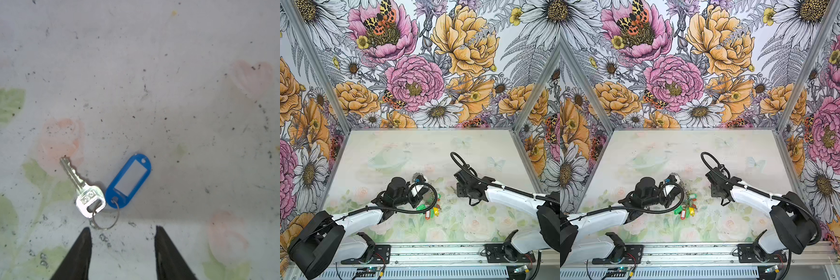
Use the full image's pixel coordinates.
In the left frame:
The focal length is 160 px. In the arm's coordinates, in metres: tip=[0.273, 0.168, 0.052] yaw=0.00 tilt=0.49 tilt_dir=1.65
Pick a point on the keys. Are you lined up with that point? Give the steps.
Keys: pixel (90, 199)
Going straight down, the gripper lands at: (123, 207)
Error right in the picture ≈ -0.028 m
Error up in the picture ≈ 0.006 m
Picture right, in the arm's axes = (cos(yaw), sin(yaw)) = (cos(0.00), sin(0.00)) = (1.000, 0.000)
Picture up, in the arm's axes = (-sin(yaw), cos(yaw)) = (0.000, 1.000)
Move = error right · picture right + error up · picture up = -0.028 · (1.000, 0.000) + 0.006 · (0.000, 1.000) = (-0.028, 0.006) m
New position = tip + move = (0.273, 0.168) + (-0.028, 0.006) = (0.245, 0.174) m
Distance to move = √((-0.028)² + 0.006²) = 0.029 m
Lined up (within 0.02 m)? 0.029 ≥ 0.02, so no
